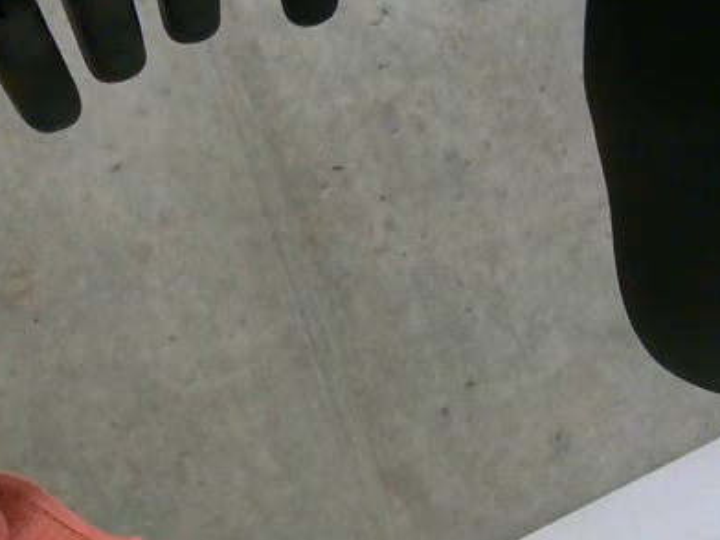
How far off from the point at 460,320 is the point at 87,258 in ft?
1.247

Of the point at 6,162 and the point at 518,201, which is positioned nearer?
the point at 6,162

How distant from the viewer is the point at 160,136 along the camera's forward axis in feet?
2.262

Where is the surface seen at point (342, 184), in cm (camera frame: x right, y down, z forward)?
(-1.8, -8.8, 74.2)

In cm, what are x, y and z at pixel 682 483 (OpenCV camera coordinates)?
(32.9, 22.0, 75.5)

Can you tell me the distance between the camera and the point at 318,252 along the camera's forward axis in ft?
2.383

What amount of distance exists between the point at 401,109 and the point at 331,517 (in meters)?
0.424

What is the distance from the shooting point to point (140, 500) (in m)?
0.649

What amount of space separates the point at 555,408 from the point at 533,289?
0.131 metres

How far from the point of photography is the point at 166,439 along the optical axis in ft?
2.171

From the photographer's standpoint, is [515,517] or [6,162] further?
[515,517]

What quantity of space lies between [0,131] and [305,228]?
11.82 inches

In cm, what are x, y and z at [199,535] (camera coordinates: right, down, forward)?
(-15.0, 24.7, 66.2)

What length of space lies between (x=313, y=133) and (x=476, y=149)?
0.602 feet

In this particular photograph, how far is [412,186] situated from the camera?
2.512 feet

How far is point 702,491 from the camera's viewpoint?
28.56 inches

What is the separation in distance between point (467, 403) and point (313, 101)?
35.1cm

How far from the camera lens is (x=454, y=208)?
2.553 feet

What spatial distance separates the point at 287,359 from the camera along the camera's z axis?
27.76 inches

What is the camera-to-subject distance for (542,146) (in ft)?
2.691

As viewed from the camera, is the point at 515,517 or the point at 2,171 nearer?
the point at 2,171
